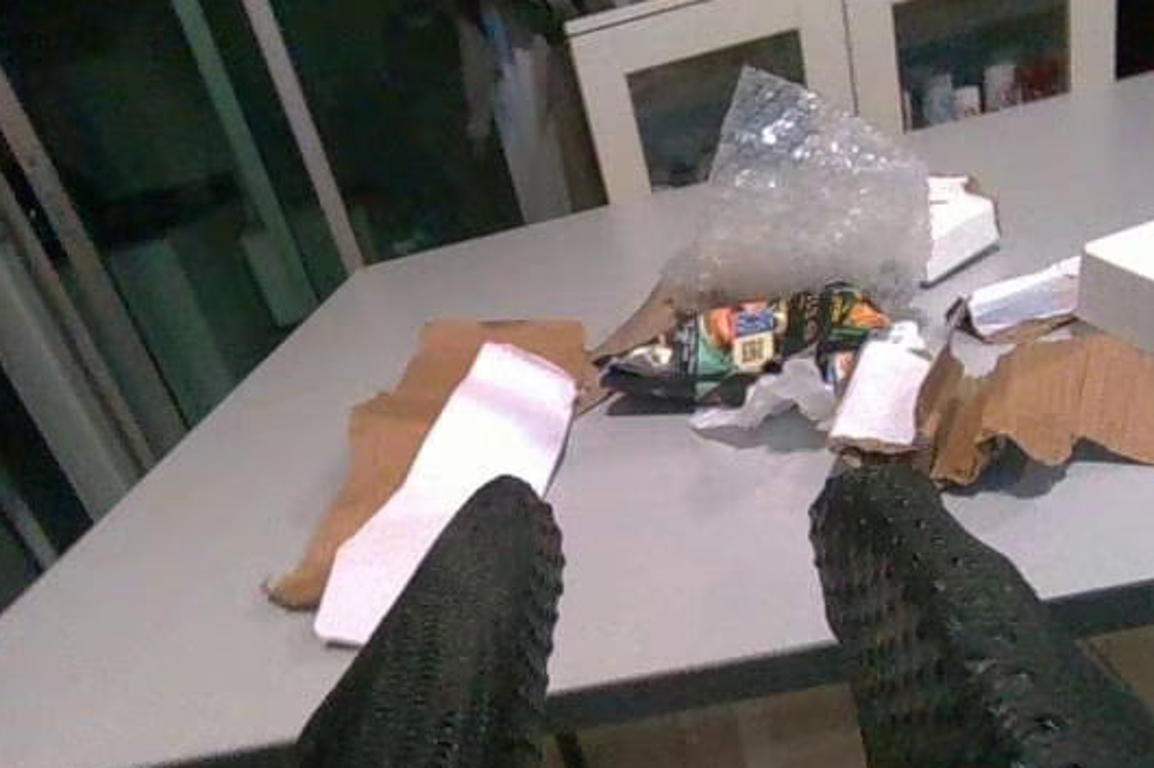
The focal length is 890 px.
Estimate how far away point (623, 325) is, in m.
0.507
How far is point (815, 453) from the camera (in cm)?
32.7
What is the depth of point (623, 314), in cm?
54.6
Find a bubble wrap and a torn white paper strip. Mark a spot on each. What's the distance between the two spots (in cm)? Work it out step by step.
Bubble wrap: pixel (817, 199), depth ≈ 36.2 cm
Torn white paper strip: pixel (501, 425), depth ≈ 37.6 cm
Offset in the image plane ≈ 16.1 cm
Depth offset = 37.6 − 36.2 = 1.4 cm
Distance = √(offset in the image plane² + depth offset²) = √(16.1² + 1.4²) = 16.2 cm
